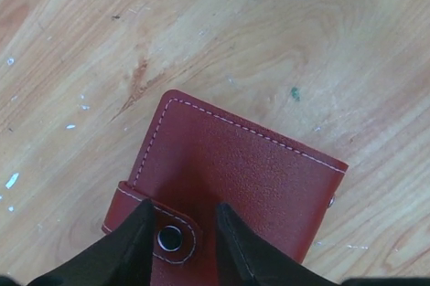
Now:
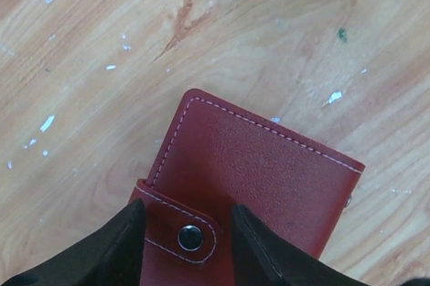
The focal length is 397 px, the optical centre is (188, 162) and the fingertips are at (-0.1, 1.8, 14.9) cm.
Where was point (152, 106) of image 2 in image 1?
[111, 164]
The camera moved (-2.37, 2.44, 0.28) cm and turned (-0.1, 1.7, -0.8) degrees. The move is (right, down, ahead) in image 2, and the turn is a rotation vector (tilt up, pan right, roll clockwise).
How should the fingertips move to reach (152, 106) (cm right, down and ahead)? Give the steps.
Match in image 1: (111, 164)
Lens distortion: small
Corrected for the turn = (111, 164) rotated by (0.1, -1.7, 0.8) degrees = (99, 162)
Parallax in y = 162 - 106 = 56 px
Pixels from centre = 162 - 162 = 0 px
Depth = (focal length * move down - pixels from centre * move ahead) / parallax = (397 * 2.44 - 0 * 0.28) / 56 = (968.68 - 0) / 56 = 968.68 / 56 = 17.3 cm
Right of the camera = (x - centre x) * depth / focal length = (152 - 188) * 17.3 / 397 = -1.6 cm
Down from the camera = (y - centre y) * depth / focal length = (106 - 162) * 17.3 / 397 = -2.4 cm
Offset = (right, down, depth) - fingertips = (-1.6, -2.4, 17.3) - (-0.1, 1.8, 14.9) = (-1.5, -4.2, 2.4) cm
Between the fingers? no
